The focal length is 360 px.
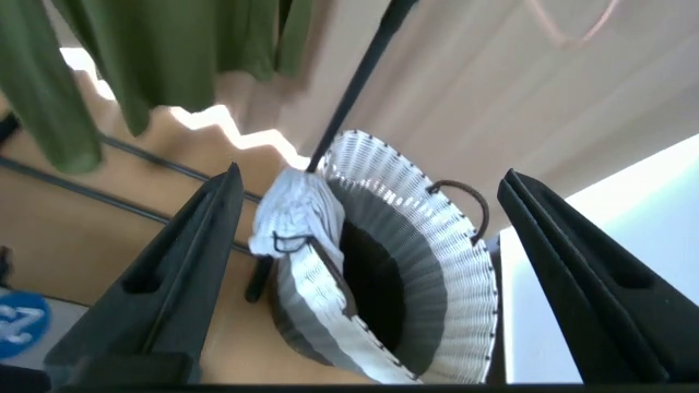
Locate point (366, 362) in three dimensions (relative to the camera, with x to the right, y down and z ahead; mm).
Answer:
(31, 285, 616)

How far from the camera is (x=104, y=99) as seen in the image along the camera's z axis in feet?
3.16

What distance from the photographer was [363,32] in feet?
2.63

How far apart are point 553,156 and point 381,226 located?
0.51 metres

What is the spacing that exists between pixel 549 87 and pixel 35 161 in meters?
1.24

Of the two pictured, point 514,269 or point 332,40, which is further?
point 514,269

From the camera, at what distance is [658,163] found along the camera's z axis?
2.708 ft

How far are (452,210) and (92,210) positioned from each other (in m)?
0.84

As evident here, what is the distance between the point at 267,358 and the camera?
2.839ft

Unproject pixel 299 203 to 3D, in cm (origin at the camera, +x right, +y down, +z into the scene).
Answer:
(-7.3, 0.7, 53.6)

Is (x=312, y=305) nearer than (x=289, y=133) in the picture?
Yes

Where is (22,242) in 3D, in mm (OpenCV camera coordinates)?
(-729, 98, 783)

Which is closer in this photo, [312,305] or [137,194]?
[312,305]

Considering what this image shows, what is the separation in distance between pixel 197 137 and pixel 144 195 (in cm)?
22.1

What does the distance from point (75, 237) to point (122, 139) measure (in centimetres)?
27.8

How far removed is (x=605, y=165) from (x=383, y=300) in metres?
0.69

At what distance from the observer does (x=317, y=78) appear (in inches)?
36.50

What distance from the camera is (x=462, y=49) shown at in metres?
0.80

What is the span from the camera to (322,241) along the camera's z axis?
55.7 cm

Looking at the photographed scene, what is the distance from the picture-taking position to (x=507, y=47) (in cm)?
78.5

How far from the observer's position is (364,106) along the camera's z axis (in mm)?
992
